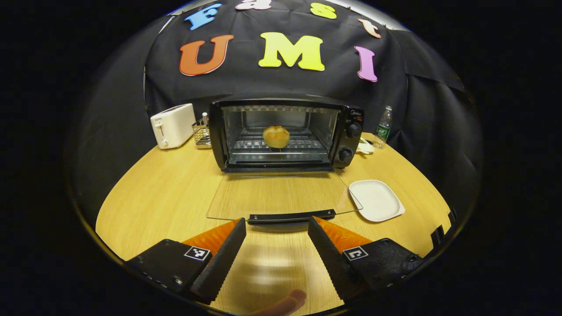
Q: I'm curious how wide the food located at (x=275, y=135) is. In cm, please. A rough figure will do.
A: 7 centimeters or so.
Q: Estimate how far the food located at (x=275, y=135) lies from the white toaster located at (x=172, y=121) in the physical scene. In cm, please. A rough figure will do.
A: About 38 centimeters apart.
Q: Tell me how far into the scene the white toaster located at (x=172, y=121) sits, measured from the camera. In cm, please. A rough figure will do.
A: 37 centimeters.
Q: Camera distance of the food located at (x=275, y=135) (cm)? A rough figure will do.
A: It's roughly 34 centimeters from the lens.
